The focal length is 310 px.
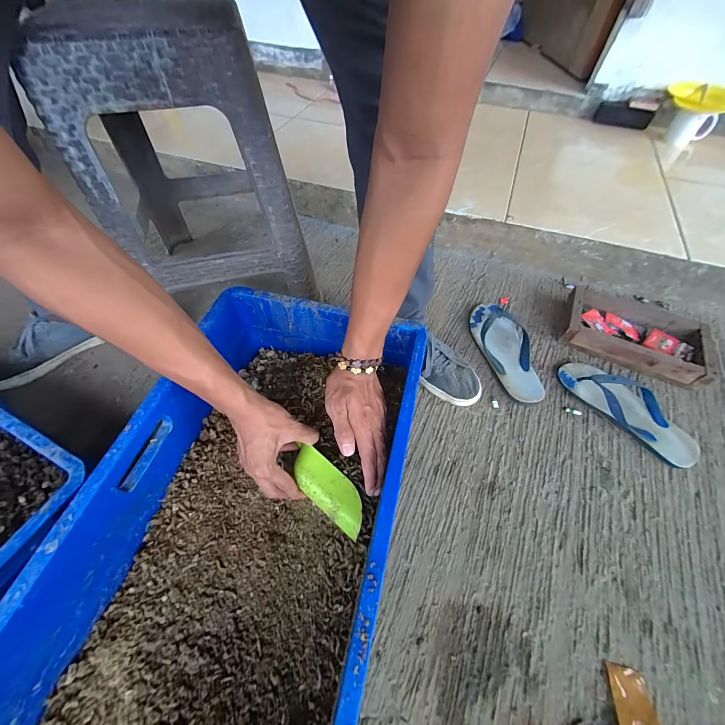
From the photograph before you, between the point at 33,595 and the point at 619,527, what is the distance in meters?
0.75

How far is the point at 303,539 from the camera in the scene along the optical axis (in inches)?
17.90

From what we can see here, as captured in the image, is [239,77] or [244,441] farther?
[239,77]

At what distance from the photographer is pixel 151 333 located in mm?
291

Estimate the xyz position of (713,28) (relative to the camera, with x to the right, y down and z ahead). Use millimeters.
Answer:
(1022, -973, 913)

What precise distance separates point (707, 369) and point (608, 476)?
0.31 metres

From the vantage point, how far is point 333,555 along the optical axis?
43.3 cm

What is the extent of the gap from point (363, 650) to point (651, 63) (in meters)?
1.68

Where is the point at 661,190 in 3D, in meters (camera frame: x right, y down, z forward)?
(0.846, -0.485, 0.885)

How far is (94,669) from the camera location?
0.35 m

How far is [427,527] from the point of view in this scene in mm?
499

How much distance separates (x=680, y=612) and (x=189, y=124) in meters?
2.44

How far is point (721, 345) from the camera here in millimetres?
713

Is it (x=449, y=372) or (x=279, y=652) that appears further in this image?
(x=449, y=372)

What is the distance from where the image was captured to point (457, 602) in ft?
1.47

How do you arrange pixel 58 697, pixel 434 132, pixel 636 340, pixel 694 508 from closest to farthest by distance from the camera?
1. pixel 434 132
2. pixel 58 697
3. pixel 694 508
4. pixel 636 340

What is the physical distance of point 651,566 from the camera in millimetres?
474

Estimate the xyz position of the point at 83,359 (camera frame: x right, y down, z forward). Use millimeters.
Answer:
(-596, -7, 668)

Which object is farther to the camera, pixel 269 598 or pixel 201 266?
pixel 201 266

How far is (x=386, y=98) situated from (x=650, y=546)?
0.69 meters

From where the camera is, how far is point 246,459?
1.252 ft

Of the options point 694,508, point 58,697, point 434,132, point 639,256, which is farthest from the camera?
point 639,256

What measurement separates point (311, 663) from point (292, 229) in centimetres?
65.9
